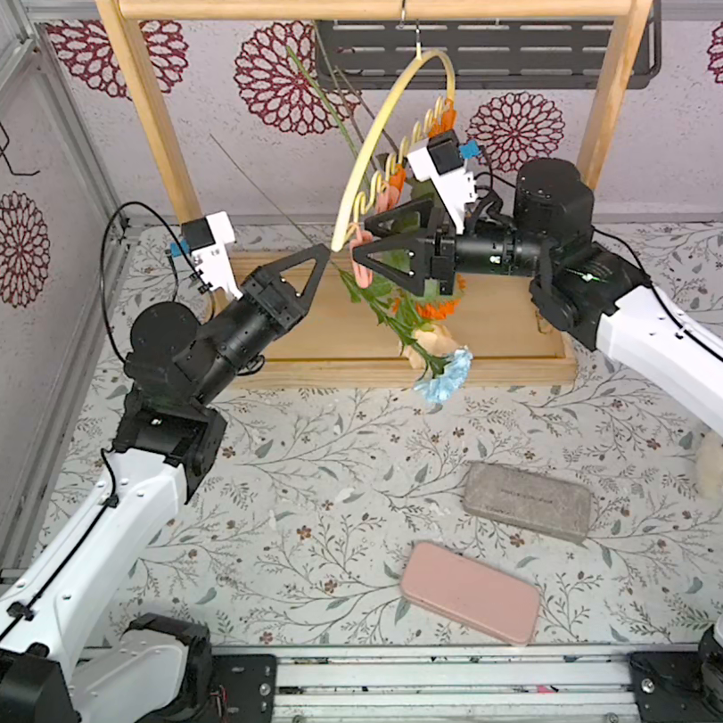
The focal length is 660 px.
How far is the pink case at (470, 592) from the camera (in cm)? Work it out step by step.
Real span ≈ 17.8 cm
Opposite edges: (400, 566), (541, 619)
Apparent span = √((541 − 400)² + (619 − 566)²) = 151 px
Distance = focal length × real span ÷ apparent span = 660 × 17.8 ÷ 151 = 77.8 cm
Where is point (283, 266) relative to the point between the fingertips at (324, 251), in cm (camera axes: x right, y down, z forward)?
-3.9, 1.6, -2.9
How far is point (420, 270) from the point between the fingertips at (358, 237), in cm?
8.3
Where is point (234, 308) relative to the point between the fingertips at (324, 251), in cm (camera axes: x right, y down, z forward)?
-8.2, 5.8, -5.7
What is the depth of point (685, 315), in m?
0.557
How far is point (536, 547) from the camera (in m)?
0.867
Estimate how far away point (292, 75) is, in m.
1.056
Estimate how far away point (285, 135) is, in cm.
114.0
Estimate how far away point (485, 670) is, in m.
0.786
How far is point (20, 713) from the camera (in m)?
0.387
